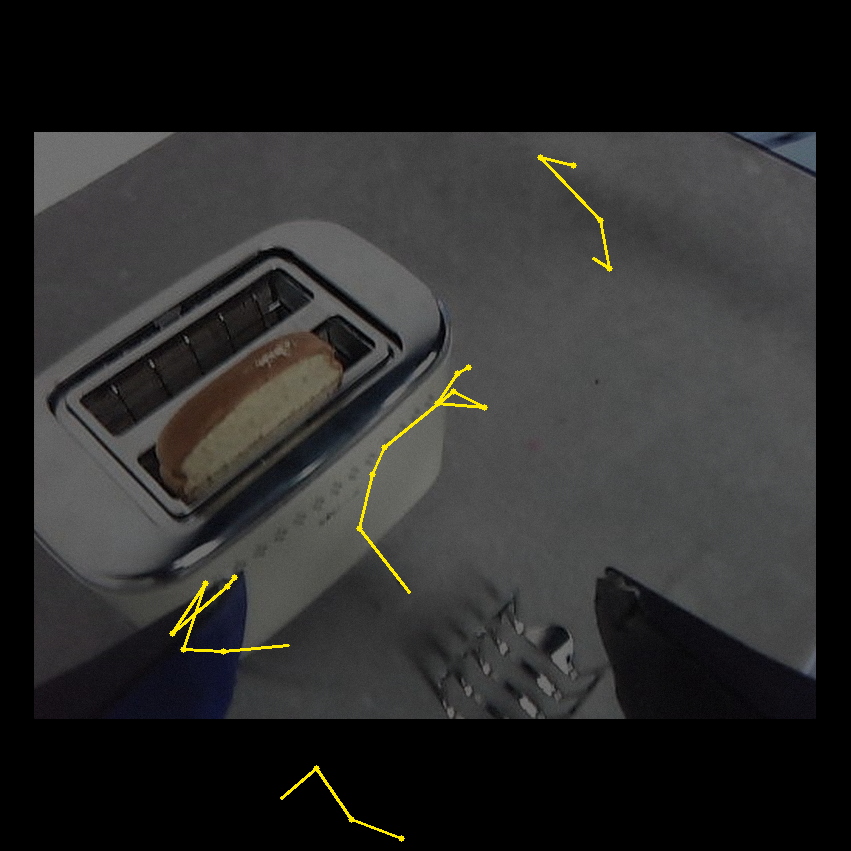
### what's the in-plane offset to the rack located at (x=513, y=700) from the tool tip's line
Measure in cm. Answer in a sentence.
The end effector points straight at the rack located at (x=513, y=700) after shifting 6.1 cm to the right and 25.5 cm down.

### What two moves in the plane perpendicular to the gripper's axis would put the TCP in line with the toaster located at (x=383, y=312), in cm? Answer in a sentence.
In the plane normal to the approach direction, the tool must move to align with the toaster located at (x=383, y=312) by 2.4 cm to the left and 0.3 cm up.

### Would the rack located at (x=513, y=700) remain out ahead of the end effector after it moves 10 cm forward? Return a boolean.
True

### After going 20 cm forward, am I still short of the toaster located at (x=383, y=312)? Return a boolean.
True

